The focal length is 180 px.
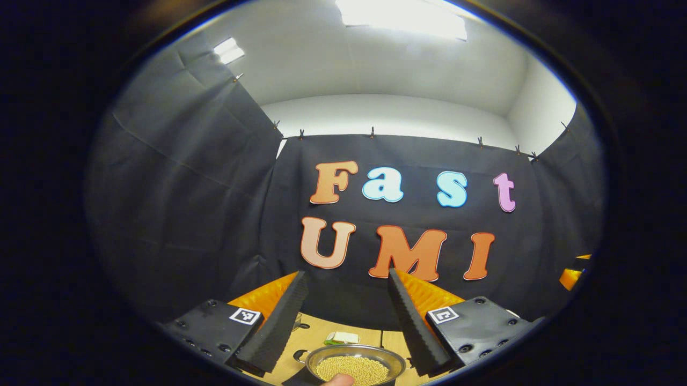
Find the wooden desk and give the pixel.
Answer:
(316, 332)

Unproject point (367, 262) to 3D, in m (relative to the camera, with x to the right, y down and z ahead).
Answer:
(0.135, 0.402, 0.823)

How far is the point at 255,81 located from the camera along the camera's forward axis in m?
2.175

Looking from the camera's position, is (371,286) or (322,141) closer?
(371,286)

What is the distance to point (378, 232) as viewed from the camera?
85.8 centimetres

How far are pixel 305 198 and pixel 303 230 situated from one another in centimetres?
24.7

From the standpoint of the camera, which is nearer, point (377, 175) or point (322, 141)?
point (377, 175)

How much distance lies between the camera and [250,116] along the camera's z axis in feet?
3.734

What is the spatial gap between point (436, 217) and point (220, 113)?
1483 mm

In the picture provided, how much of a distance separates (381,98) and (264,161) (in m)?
2.113

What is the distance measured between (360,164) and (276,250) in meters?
0.856

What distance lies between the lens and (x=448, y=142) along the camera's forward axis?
0.982m

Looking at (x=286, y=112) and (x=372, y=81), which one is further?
(x=286, y=112)

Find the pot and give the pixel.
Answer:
(355,364)

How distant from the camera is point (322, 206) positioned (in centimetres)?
105.1

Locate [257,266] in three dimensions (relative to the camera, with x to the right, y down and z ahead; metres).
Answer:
(-0.557, 0.542, 0.942)

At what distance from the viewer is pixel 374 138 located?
3.977ft

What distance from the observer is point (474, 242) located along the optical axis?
64.4cm

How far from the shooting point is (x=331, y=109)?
2383 mm
